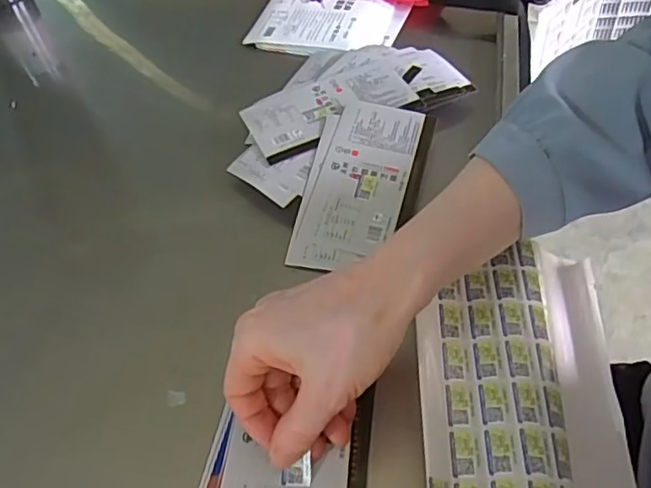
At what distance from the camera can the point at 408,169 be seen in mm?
501

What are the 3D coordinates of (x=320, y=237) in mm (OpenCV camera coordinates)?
(-3, -6, 468)

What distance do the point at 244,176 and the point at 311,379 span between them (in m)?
0.225

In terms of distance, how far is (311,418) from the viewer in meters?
0.340

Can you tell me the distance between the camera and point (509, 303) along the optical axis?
40.1cm

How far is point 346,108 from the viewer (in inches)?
21.35

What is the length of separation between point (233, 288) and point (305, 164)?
12.2 cm

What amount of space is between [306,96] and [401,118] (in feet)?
0.306

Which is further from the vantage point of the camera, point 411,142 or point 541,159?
point 411,142

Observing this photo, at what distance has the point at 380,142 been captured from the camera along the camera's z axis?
20.19 inches

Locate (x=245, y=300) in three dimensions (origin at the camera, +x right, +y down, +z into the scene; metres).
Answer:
(-0.059, 0.041, 0.459)

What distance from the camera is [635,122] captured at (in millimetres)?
348

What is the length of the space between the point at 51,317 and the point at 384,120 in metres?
0.308

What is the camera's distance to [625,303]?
3.926 ft

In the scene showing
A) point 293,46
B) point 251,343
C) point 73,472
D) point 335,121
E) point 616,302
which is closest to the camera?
point 251,343

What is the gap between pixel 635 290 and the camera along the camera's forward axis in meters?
1.201

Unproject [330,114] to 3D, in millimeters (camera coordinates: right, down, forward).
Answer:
(6, -119, 538)

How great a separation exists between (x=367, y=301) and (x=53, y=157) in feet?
1.272

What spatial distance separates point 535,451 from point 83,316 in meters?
0.318

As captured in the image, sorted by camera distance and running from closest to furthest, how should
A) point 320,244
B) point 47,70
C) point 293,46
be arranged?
1. point 320,244
2. point 293,46
3. point 47,70

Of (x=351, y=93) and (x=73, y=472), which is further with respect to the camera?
(x=351, y=93)

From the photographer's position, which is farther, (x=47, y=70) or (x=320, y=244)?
(x=47, y=70)

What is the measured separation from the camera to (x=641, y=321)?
117.4 centimetres
